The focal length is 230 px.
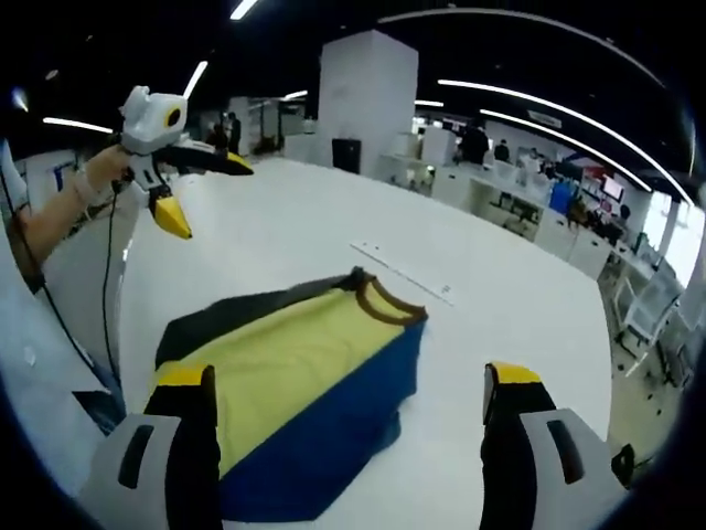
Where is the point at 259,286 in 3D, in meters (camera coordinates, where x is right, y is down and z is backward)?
(-0.171, 0.038, -0.426)

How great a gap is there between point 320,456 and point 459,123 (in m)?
5.501

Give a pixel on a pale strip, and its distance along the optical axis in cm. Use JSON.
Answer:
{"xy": [403, 271], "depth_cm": 50.2}

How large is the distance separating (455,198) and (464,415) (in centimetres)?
224.9

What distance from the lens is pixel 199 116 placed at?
4256 mm

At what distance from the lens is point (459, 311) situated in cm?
39.9

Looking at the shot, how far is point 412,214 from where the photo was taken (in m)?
0.808

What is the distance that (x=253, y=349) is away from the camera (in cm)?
29.7

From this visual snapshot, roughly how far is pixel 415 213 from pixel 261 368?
0.727m

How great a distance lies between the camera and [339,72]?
245.3cm

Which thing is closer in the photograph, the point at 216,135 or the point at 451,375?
the point at 451,375

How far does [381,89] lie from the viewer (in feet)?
7.815

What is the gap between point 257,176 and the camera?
1.261 metres

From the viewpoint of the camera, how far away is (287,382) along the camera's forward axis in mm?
267

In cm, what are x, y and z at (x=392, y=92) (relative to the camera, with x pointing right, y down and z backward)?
(58.4, -236.5, -249.9)

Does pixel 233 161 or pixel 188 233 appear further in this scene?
pixel 233 161

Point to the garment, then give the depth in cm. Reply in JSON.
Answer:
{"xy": [292, 370], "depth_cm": 28.3}

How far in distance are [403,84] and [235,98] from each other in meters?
4.763

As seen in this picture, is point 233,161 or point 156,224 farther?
point 156,224
